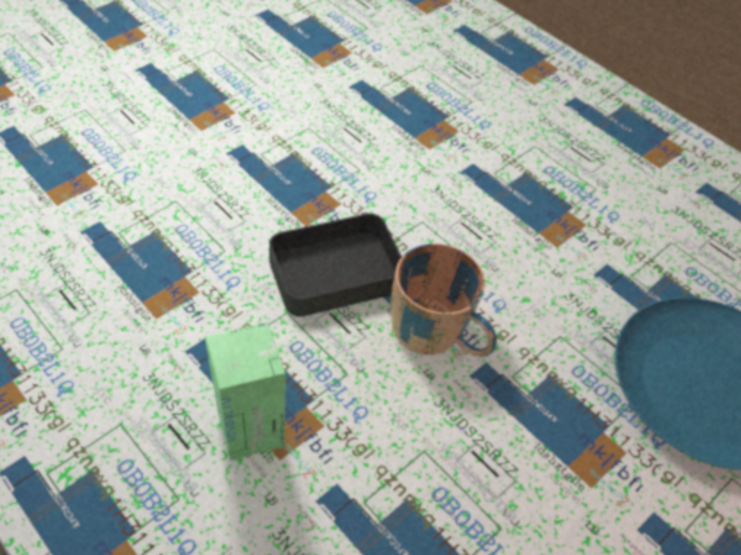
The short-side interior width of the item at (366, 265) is 9.9 centimeters.
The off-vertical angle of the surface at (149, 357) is 90°.
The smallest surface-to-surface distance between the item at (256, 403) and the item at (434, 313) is 16.0 centimeters.
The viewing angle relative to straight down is 38°.
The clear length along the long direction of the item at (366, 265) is 14.3 centimeters.
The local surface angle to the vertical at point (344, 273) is 90°.
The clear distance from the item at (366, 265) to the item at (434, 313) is 1.1 centimeters.
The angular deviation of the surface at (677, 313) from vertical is 61°.
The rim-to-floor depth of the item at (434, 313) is 9.2 centimeters.
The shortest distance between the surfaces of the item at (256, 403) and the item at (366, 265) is 11.6 centimeters.
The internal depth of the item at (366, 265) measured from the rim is 3.4 centimeters.
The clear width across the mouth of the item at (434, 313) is 9.2 centimeters.
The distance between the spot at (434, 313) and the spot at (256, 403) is 21.6 centimeters.
